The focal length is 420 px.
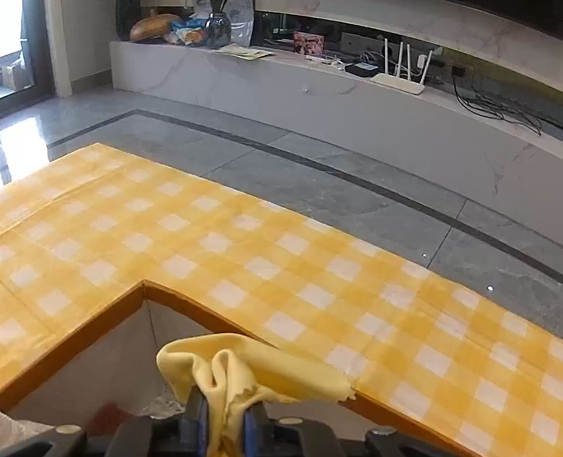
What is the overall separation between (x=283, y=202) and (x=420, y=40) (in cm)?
93.9

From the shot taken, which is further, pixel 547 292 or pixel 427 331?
pixel 547 292

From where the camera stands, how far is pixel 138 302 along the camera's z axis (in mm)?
238

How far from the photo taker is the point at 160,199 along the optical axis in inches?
21.22

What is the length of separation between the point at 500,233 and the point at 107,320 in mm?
1407

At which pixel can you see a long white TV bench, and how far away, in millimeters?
[348, 96], 1619 millimeters

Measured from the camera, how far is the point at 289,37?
1919mm

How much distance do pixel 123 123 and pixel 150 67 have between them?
1.479 feet

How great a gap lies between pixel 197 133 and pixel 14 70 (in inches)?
58.64

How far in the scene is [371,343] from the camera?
36.6 centimetres

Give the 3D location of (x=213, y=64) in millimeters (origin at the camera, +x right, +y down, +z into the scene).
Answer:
(-295, -780, 1899)

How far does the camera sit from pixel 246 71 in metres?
1.822

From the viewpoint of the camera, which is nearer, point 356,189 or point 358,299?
point 358,299

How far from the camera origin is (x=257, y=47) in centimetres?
192.6

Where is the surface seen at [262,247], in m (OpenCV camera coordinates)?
(-0.021, 0.020, 0.469)

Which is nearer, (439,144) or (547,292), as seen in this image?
(547,292)

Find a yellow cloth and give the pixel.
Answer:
[234, 371]

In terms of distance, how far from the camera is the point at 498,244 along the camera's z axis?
4.200 ft

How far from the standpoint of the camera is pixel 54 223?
481 millimetres
